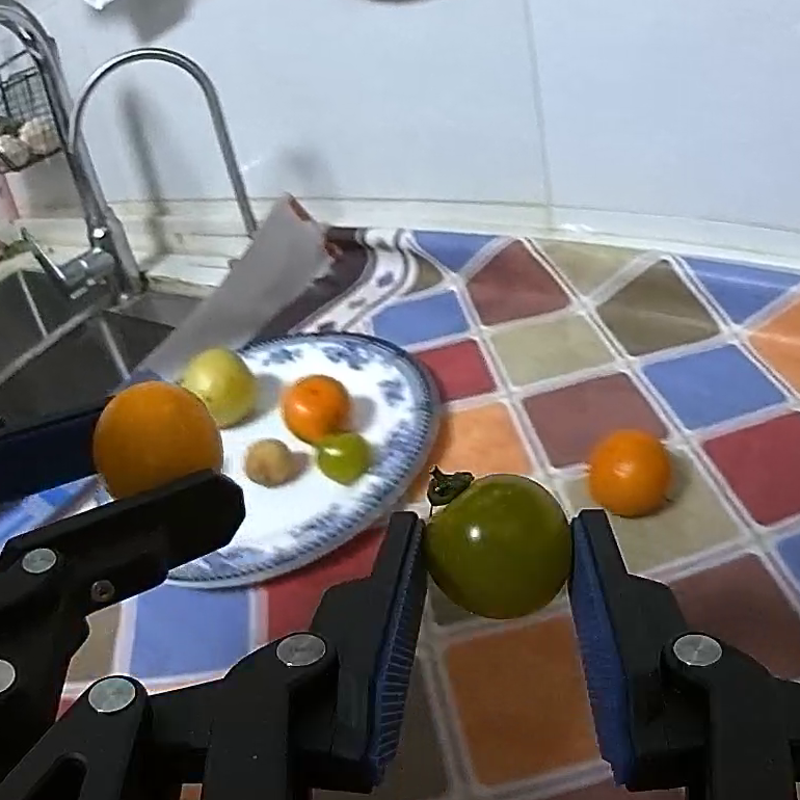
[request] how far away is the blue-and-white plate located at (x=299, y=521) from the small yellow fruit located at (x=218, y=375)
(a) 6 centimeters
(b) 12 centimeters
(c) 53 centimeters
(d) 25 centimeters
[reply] b
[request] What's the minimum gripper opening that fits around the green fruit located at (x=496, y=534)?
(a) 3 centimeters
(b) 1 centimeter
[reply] a
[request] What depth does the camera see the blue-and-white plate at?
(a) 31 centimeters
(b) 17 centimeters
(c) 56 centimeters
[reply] a
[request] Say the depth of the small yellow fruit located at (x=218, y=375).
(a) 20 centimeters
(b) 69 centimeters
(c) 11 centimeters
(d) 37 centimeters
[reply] d
